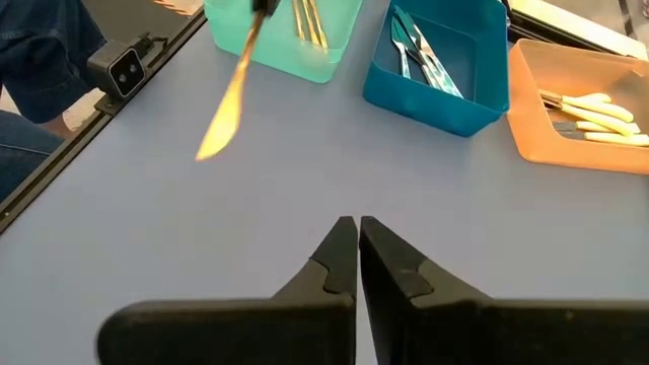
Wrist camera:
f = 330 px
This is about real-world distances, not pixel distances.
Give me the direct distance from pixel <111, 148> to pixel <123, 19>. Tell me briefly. Estimated: 137.3 centimeters.
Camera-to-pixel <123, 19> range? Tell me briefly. Maybe 138.8 centimeters.
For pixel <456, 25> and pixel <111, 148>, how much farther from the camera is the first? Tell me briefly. 22.3 centimeters, approximately.
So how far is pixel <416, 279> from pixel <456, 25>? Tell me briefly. 62.9 centimeters
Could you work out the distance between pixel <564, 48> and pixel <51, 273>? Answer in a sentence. I get 71.4 centimeters.
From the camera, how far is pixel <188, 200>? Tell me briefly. Maybe 34.5 centimeters.
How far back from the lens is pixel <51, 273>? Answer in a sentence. It's about 29.0 centimeters away.
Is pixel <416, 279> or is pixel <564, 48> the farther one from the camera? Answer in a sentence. It would be pixel <564, 48>.
